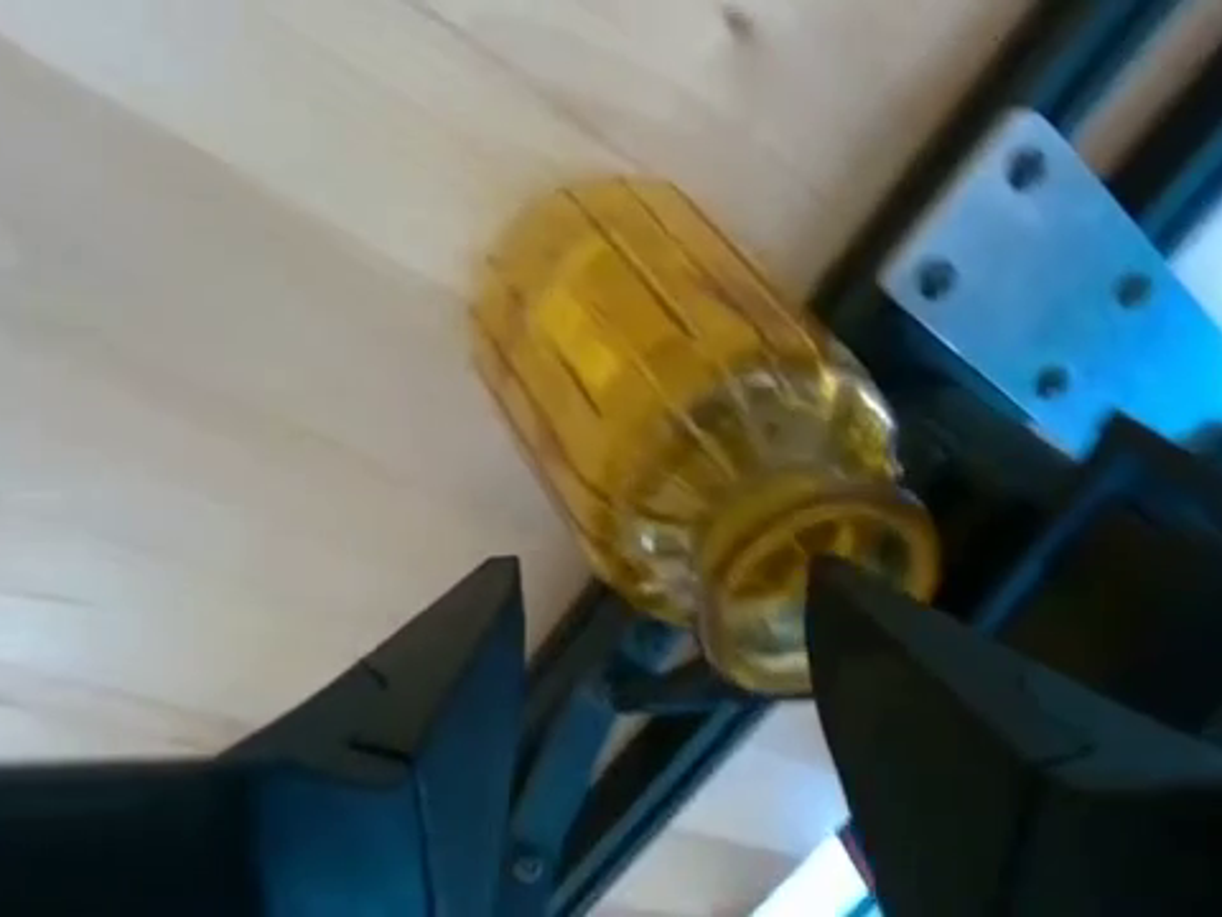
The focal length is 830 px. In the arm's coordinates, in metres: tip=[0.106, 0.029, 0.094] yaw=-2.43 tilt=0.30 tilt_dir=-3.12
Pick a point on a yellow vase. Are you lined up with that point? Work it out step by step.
Yellow vase: pixel (701, 419)
Spot straight below the gripper: (637, 536)
Gap right in the picture ≈ 0.012 m
Gap up in the picture ≈ 0.015 m
Picture right, in the arm's axes = (cos(yaw), sin(yaw)) = (cos(-2.43), sin(-2.43)) = (-0.757, -0.653)
Picture up, in the arm's axes = (-sin(yaw), cos(yaw)) = (0.653, -0.757)
Move = gap right * picture right + gap up * picture up = 0.012 * (-0.757, -0.653) + 0.015 * (0.653, -0.757) = (0.001, -0.019) m
New position = tip + move = (0.106, 0.029) + (0.001, -0.019) = (0.107, 0.010) m
Length of the move = sqrt(0.001^2 + (-0.019)^2) = 0.019 m
Lined up (within 0.02 m)? 0.019 < 0.02, so yes
